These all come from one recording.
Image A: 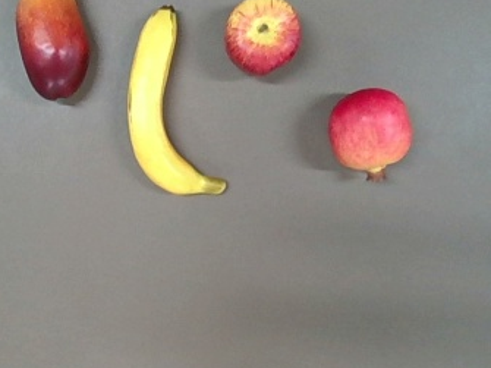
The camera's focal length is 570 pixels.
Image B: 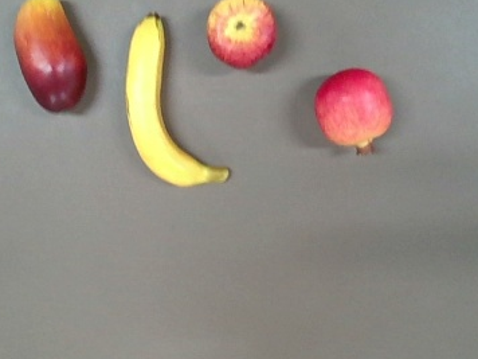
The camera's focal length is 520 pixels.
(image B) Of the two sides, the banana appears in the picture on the left.
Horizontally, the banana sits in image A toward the left.
